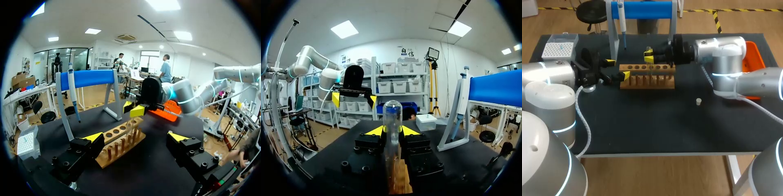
Q: Report the depth value at the spot at pixel [420, 125]. Use metres. Return JSON.
A: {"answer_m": 0.45}
Q: Between the spot at pixel [375, 50] and the spot at pixel [422, 109], which is further from where the shot was taken? Return JSON.
A: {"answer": "spot at pixel [375, 50]"}
Q: The spot at pixel [438, 47] is how far from the spot at pixel [422, 109] (metres)? Return JSON.
A: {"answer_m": 2.01}
Q: how far between the spot at pixel [375, 50] and the spot at pixel [420, 74]
Use metres. Return JSON.
A: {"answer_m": 1.56}
Q: Range to the spot at pixel [438, 47] (metres)? Return JSON.
A: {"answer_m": 2.16}
Q: Of the spot at pixel [370, 72] and the spot at pixel [420, 74], which has the smaller depth? Return JSON.
A: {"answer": "spot at pixel [420, 74]"}
